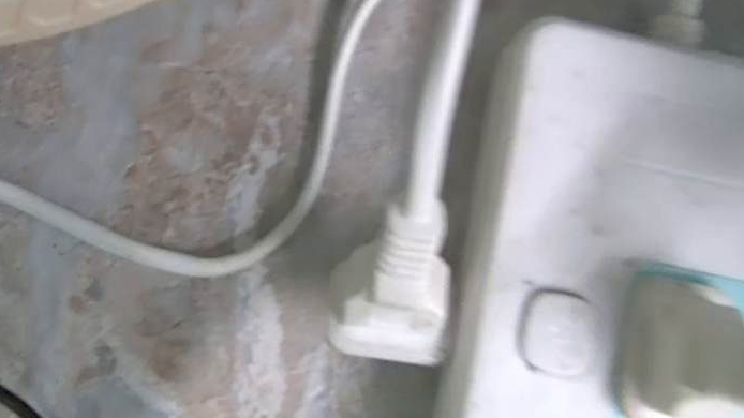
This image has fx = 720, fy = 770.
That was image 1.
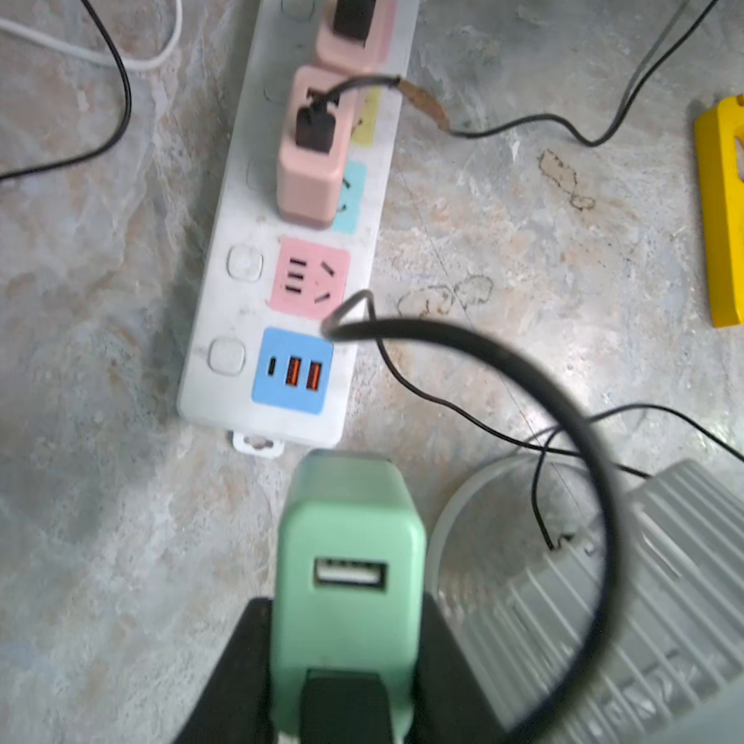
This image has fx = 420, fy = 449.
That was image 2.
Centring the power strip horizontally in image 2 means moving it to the right.
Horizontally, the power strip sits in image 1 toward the right.
